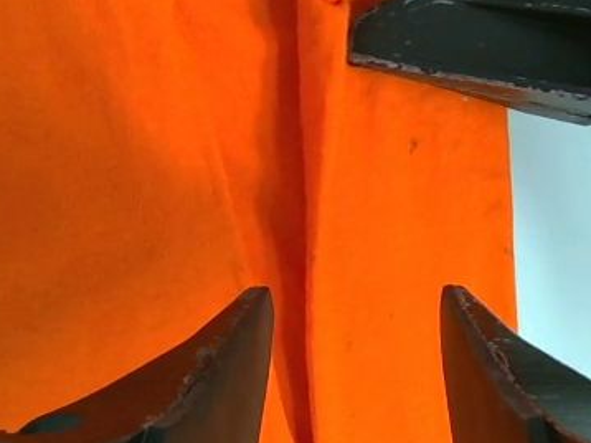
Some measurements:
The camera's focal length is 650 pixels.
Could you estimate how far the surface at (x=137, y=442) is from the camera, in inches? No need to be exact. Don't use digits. Three inches
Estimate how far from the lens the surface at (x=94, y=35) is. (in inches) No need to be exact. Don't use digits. Six inches
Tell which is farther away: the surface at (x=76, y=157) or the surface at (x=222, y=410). The surface at (x=76, y=157)
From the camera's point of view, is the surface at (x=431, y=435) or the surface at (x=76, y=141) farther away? The surface at (x=431, y=435)
